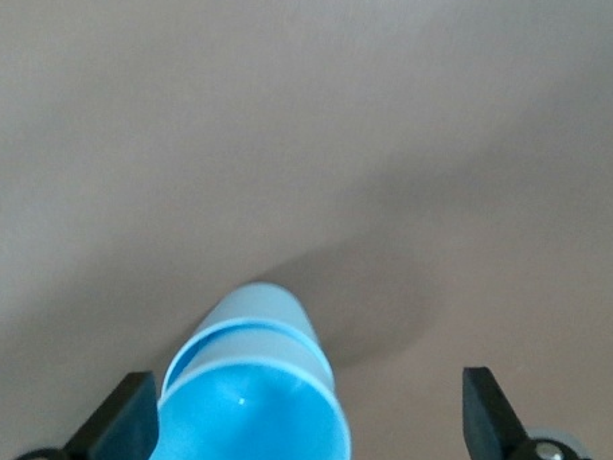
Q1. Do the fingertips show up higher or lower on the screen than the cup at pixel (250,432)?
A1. higher

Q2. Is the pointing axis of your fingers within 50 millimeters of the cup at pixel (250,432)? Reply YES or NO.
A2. NO

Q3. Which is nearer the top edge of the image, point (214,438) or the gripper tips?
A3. the gripper tips

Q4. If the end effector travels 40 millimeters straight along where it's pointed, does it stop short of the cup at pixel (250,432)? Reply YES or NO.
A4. YES

